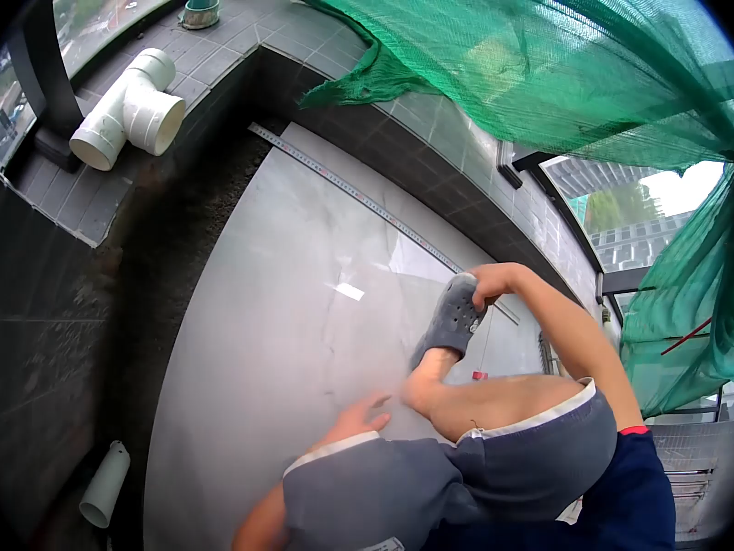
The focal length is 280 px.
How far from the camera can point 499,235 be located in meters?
0.73

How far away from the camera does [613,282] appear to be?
1.18 metres

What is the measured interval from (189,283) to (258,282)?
13.1 cm

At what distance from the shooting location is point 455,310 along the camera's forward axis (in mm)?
540

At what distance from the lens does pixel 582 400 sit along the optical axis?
0.536 feet

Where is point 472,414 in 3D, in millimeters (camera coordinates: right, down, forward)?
(132, 174, 306)

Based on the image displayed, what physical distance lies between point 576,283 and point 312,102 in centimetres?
106.3

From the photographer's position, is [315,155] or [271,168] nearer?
[271,168]

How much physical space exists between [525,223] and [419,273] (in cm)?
34.9

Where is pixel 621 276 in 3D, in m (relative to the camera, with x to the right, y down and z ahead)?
(1.600, -0.005, 1.230)

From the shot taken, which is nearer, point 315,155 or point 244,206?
point 244,206

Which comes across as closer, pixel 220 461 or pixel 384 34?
pixel 220 461

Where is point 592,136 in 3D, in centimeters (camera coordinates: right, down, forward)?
(51.3, -32.0, 42.9)

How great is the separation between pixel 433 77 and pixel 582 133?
0.37m

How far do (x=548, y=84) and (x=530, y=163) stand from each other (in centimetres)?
26.6

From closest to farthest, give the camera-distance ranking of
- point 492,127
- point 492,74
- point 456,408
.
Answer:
point 456,408 → point 492,74 → point 492,127

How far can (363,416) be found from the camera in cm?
42.7

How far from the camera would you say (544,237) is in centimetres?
73.7

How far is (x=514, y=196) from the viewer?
0.68m

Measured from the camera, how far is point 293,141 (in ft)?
1.83

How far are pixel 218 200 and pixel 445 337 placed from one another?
52.7cm

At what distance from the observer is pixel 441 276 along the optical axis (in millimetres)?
701

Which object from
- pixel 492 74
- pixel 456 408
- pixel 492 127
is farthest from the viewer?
pixel 492 127
